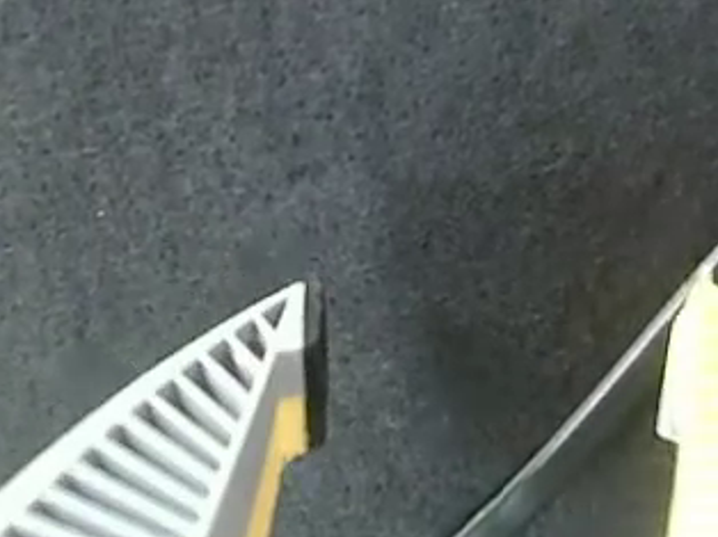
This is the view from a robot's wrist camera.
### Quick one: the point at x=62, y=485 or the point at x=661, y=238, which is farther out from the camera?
the point at x=661, y=238

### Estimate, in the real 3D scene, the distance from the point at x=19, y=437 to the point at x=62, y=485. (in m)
around 0.063 meters

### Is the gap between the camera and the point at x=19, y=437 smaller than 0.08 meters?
no

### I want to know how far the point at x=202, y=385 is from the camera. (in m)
around 0.111 meters

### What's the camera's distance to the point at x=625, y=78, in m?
around 0.125 meters

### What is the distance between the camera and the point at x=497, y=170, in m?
around 0.130 meters

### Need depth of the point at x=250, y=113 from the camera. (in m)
around 0.139 meters

